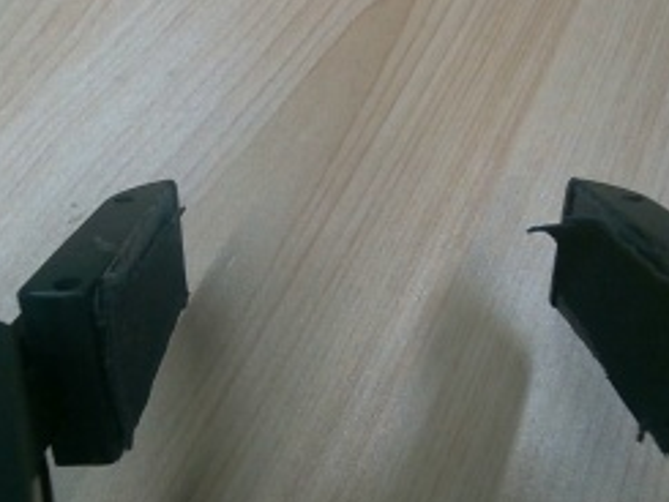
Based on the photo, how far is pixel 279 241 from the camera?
0.376 feet

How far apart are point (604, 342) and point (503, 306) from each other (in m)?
0.028

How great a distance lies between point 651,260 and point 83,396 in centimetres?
7.3

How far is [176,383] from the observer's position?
103 millimetres

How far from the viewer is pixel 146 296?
7.9cm

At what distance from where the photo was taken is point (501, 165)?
12.6 centimetres

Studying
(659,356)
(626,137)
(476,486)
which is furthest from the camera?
(626,137)

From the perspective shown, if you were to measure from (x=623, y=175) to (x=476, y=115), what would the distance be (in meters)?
0.035

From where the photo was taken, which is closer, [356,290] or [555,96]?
[356,290]

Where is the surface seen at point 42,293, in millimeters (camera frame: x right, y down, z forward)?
(-32, 5, 65)

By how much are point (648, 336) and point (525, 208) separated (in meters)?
0.050

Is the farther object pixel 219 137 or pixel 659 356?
pixel 219 137

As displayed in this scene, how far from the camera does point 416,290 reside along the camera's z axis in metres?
0.114

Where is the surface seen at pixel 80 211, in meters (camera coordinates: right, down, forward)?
(-0.049, -0.008, 0.113)

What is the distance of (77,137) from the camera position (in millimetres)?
118

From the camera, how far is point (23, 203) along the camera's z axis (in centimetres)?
11.2

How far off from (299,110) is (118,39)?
43mm

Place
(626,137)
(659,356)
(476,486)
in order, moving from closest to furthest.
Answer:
1. (659,356)
2. (476,486)
3. (626,137)

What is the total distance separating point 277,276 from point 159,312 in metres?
0.031

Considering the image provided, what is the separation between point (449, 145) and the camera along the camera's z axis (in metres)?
0.126

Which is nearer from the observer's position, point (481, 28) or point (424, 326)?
point (424, 326)

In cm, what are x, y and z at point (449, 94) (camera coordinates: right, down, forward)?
(2.6, -3.5, 13.2)

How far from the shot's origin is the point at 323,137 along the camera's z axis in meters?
0.124
